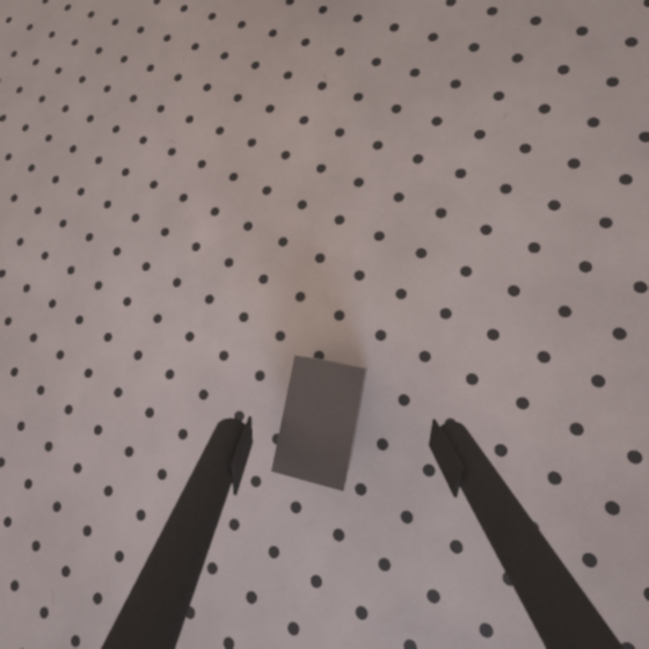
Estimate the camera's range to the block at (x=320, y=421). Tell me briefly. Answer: About 11.5 cm.
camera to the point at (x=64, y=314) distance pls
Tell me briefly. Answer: About 19.2 cm.
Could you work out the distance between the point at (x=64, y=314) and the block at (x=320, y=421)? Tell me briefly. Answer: 18.7 cm or so.
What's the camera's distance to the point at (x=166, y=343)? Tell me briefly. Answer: Looks like 17.8 cm.
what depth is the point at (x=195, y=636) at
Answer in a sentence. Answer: Its depth is about 15.3 cm.
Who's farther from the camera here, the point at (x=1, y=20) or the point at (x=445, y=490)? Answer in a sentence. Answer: The point at (x=1, y=20) is further away.
